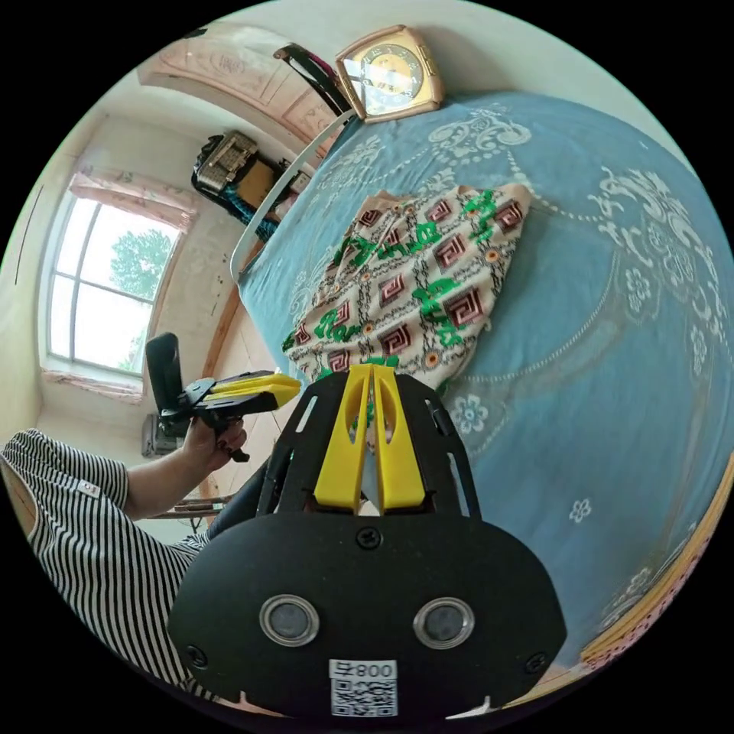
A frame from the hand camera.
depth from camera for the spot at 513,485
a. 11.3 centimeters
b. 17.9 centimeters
b. 17.9 centimeters
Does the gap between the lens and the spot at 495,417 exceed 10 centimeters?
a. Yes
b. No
a. Yes
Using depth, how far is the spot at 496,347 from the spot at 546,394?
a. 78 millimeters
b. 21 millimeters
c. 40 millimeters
a. 78 millimeters
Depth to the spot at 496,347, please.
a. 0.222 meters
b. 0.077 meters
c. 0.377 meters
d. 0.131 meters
a. 0.222 meters
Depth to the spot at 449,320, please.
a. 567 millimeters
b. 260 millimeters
b. 260 millimeters
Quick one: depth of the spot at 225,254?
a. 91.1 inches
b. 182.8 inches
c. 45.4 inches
a. 91.1 inches
